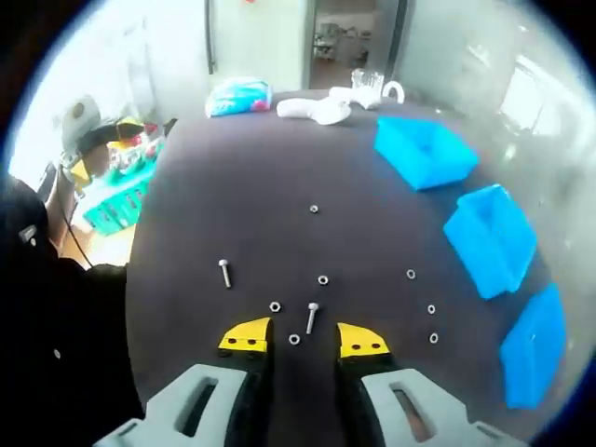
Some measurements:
Identify the one closer to the camera: the surface at (x=386, y=200) or the surface at (x=149, y=310).
the surface at (x=149, y=310)
How far does the camera sit from the short screw located at (x=312, y=317), in m?
It's roughly 0.143 m from the lens.
How much farther from the viewer is the surface at (x=354, y=74) than the surface at (x=341, y=312), in m?
0.262 m.
Is the surface at (x=168, y=217) nearer to the camera than the surface at (x=240, y=125), or the other way round?
Going with the surface at (x=168, y=217).
